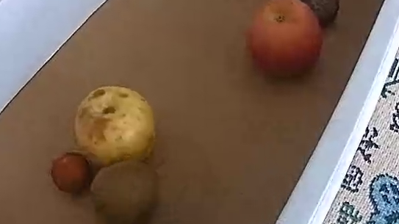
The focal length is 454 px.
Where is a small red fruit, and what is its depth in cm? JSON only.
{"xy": [71, 172], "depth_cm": 33.8}
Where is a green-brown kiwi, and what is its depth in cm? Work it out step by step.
Pixel: (124, 192)
Edge pixels: (95, 203), (157, 187)
Span in the image = sqrt((157 - 95)**2 + (203 - 187)**2) = 64 px
Physical span ~ 4.6 cm
Depth = focal length * physical span / span in the image = 454 * 4.6 / 64 = 32.6 cm
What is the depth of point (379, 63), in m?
0.260
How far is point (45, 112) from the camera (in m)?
0.405
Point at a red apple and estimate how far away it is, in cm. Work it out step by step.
Pixel: (284, 36)
Edge pixels: (247, 37), (322, 37)
Span in the image = 322 - 247 = 75 px
Physical span ~ 6.3 cm
Depth = focal length * physical span / span in the image = 454 * 6.3 / 75 = 38.1 cm
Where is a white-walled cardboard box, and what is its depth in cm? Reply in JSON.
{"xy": [347, 130], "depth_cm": 23.7}
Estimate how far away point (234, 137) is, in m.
0.359
